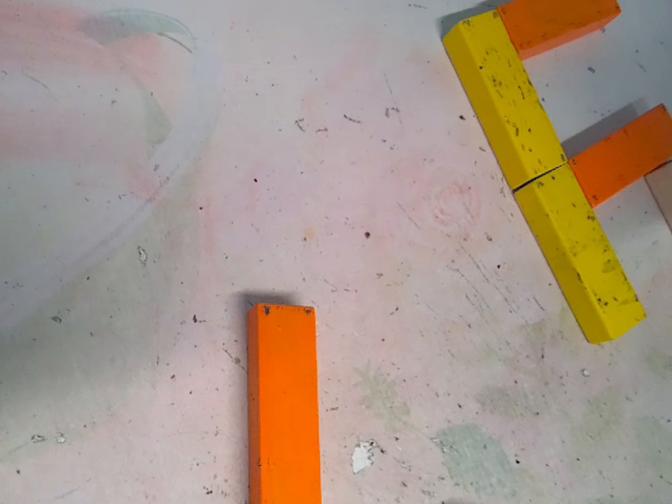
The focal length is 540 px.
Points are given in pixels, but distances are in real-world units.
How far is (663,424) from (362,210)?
20.6 centimetres

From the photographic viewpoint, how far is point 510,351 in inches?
12.20

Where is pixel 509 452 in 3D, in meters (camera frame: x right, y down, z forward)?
(0.084, 0.096, 0.292)

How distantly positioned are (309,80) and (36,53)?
13.4cm

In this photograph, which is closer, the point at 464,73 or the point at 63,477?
the point at 63,477

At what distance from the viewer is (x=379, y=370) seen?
0.272 metres

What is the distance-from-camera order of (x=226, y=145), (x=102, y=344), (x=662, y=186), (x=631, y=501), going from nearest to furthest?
(x=102, y=344) → (x=226, y=145) → (x=631, y=501) → (x=662, y=186)

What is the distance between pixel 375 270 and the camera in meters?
0.287

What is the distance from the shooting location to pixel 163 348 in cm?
22.7

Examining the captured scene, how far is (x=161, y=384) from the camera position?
22.2 cm

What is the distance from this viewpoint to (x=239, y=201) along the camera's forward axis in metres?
0.264

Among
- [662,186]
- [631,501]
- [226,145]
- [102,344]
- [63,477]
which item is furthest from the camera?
[662,186]

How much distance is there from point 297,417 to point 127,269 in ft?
0.318

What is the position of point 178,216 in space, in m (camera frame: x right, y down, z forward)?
(-0.074, -0.015, 0.248)

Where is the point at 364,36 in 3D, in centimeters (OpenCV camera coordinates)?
(1.0, -10.5, 32.5)

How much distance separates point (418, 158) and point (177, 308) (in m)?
0.154

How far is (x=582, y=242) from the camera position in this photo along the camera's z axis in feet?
1.089

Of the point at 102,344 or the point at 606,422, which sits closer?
the point at 102,344

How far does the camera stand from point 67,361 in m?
0.208

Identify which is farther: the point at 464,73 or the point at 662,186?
the point at 662,186

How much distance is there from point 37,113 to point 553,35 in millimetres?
285

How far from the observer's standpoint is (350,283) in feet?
0.912

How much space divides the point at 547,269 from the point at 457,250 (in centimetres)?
5.7
